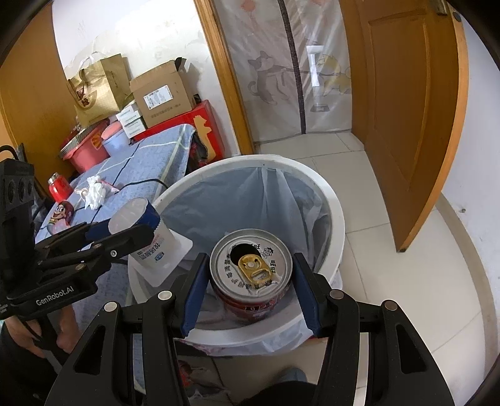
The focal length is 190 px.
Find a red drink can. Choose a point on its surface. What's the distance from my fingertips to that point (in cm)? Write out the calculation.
Where the fingertips would meet: at (250, 263), depth: about 12.9 cm
Red drink can: at (250, 297), depth: about 9.7 cm
Ahead = object depth - fingertip depth = 9.7 - 12.9 = -3.2 cm
Right of the fingertips: about 0.0 cm
Down from the fingertips: about 1.1 cm
Straight-line distance = sqrt(ahead^2 + right^2 + down^2) = sqrt((-3.2)^2 + 0.0^2 + 1.1^2) = 3.4 cm
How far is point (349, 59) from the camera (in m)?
0.827
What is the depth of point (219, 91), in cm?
84.2
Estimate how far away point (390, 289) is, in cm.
49.8
